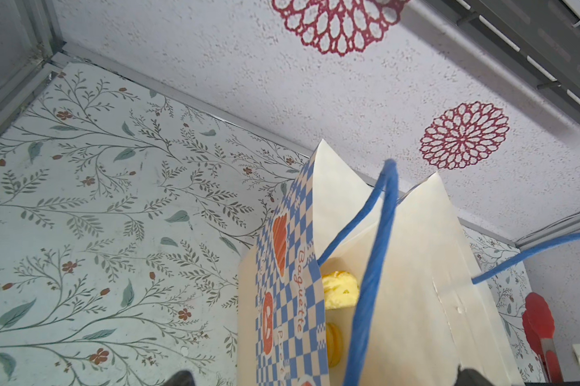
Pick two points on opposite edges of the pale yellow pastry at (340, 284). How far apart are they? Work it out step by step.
Actual span ≈ 4.5 cm
Opposite edges: (339, 271), (343, 307)
Apparent span = sqrt((343 - 339)^2 + (307 - 271)^2) = 36 px
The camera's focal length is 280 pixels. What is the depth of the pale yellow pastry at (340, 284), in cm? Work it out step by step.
Depth = focal length * actual span / apparent span = 280 * 4.5 / 36 = 35.0 cm
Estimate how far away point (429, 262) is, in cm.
25.0
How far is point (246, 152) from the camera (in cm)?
50.6
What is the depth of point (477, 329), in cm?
21.4
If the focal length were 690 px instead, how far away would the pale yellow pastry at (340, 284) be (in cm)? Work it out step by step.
Depth = focal length * actual span / apparent span = 690 * 4.5 / 36 = 86.2 cm
